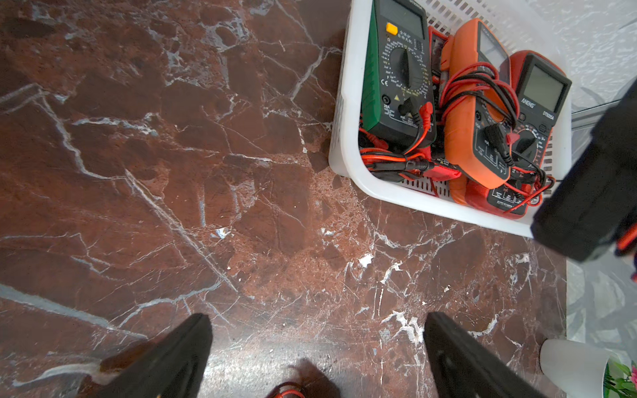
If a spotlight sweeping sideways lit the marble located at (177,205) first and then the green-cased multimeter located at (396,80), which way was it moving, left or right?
Right
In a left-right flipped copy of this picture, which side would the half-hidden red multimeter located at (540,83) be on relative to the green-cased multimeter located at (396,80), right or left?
Left
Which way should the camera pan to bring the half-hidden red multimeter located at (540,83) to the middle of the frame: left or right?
Right
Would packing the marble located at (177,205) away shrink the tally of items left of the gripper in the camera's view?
Yes
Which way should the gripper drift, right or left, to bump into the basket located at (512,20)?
Right
